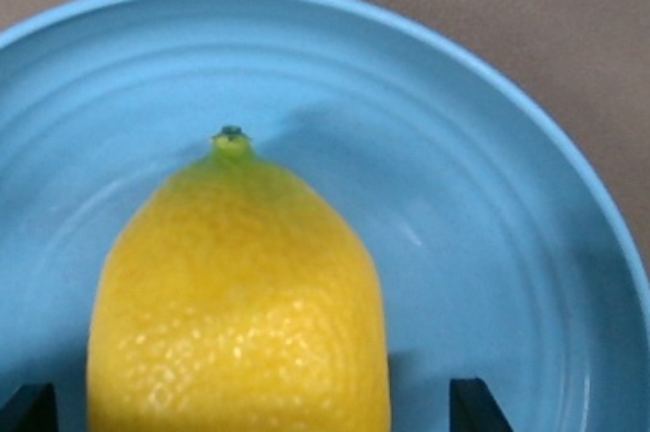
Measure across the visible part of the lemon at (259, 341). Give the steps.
Actual size ~ 5.6 cm
Endpoints: (88, 341), (387, 341)
Apparent size = 387 - 88 = 299 px
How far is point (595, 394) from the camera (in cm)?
15.4
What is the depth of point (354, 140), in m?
0.152
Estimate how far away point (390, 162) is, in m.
0.153
